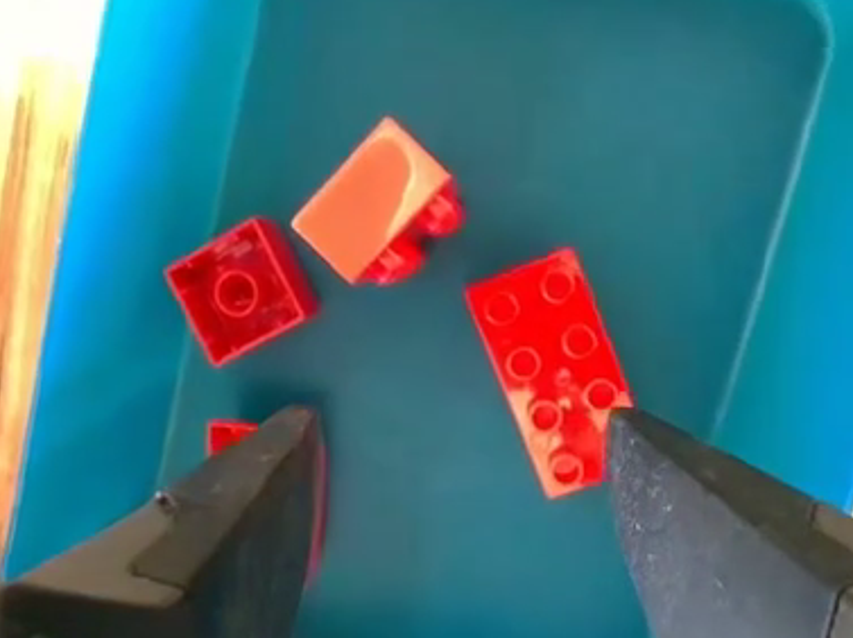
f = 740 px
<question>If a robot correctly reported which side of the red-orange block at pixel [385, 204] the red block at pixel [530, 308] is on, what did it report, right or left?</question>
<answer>Right</answer>
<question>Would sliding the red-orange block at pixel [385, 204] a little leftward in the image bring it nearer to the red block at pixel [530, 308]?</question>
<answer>No</answer>
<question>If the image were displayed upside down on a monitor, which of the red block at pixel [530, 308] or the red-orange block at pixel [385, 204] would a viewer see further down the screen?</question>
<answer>The red-orange block</answer>
